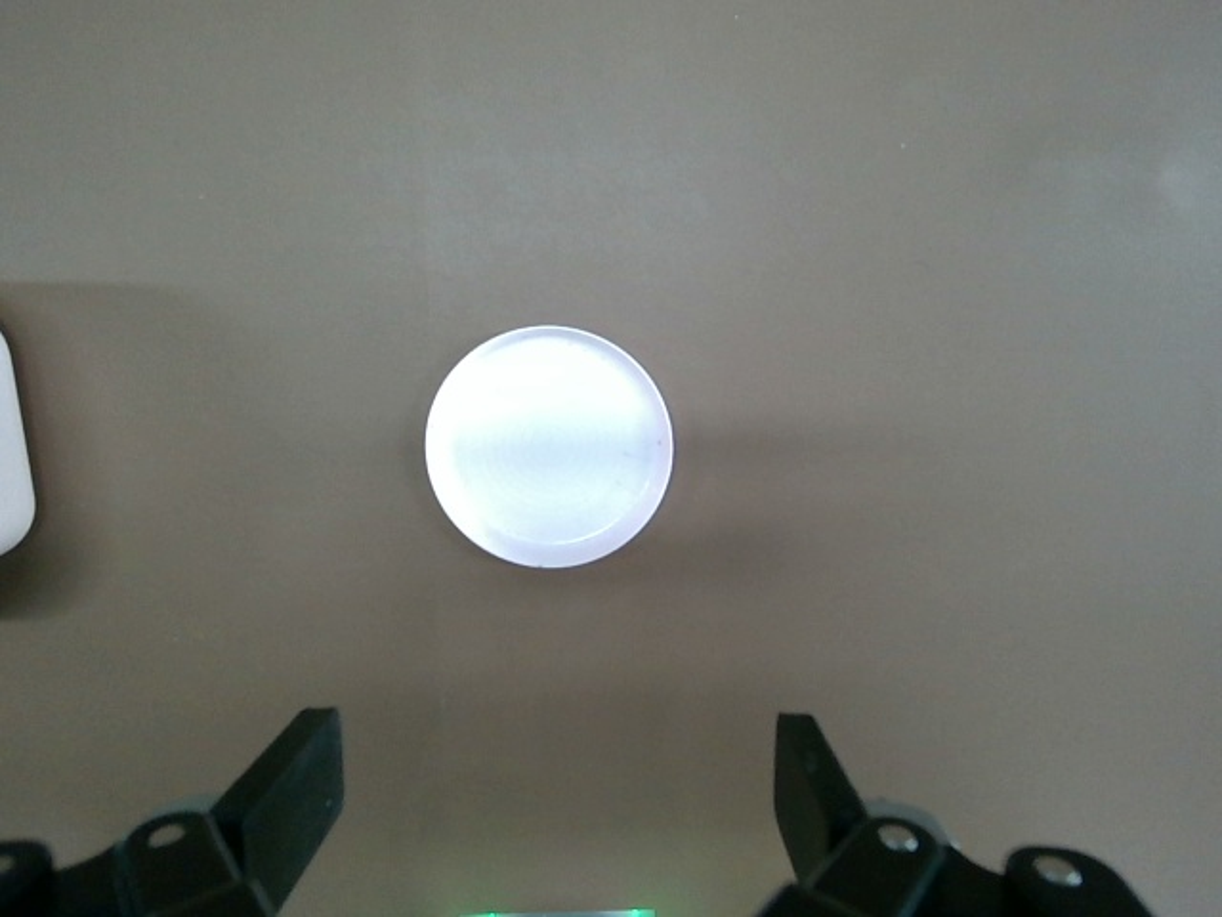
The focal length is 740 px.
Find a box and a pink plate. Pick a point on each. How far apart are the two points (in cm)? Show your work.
Box: pixel (10, 461), depth ~ 52.6 cm
Pink plate: pixel (548, 444), depth ~ 57.0 cm
Gap across the image ~ 38.4 cm
Depth gap = 57.0 - 52.6 = 4.4 cm
Straight-line distance = sqrt(gap across the image**2 + depth gap**2) = sqrt(38.4**2 + 4.4**2) = 38.7 cm
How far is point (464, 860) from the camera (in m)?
0.65
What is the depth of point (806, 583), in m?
0.60
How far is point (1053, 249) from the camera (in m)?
0.55
